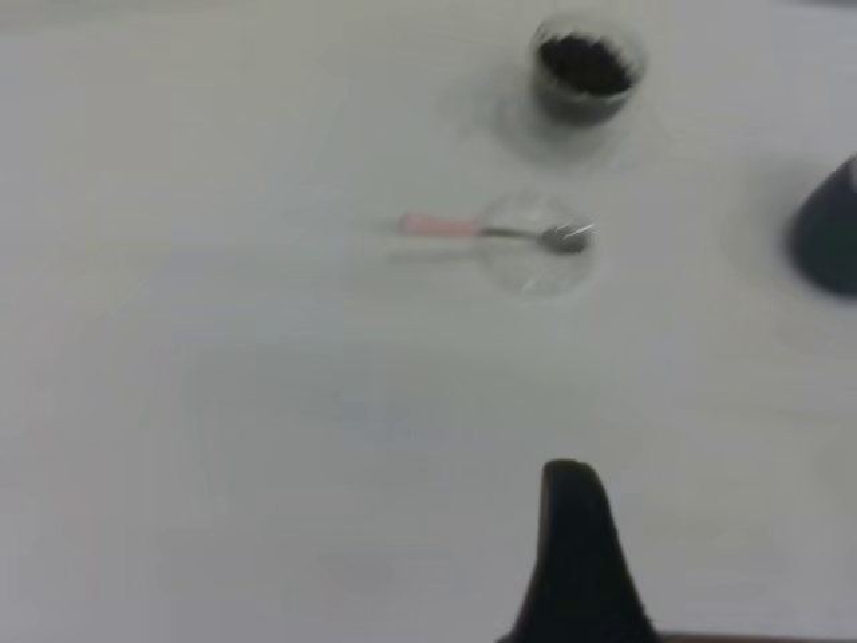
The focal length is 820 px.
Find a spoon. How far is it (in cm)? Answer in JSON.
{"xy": [569, 237], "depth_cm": 60.5}
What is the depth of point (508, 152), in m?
0.639
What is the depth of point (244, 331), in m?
0.540
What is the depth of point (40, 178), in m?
0.577
